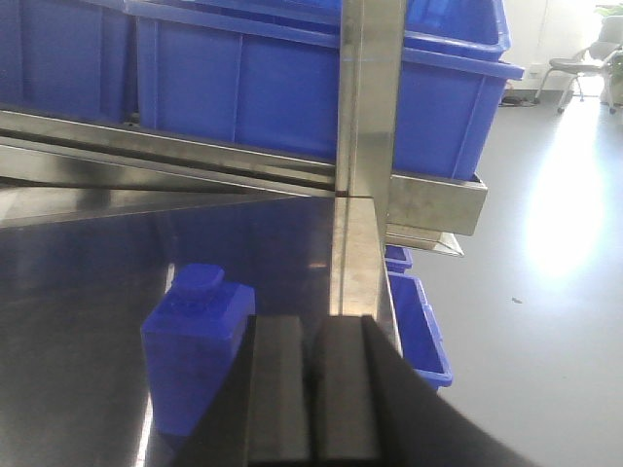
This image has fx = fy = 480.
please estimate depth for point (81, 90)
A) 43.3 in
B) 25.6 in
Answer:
B)
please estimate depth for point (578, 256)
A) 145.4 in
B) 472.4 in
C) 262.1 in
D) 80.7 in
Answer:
D)
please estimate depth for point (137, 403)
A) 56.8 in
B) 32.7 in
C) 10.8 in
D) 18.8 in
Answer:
C)
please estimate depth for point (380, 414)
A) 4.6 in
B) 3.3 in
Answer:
B)
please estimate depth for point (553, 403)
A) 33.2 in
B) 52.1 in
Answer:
B)
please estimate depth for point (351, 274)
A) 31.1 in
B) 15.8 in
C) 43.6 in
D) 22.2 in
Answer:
B)
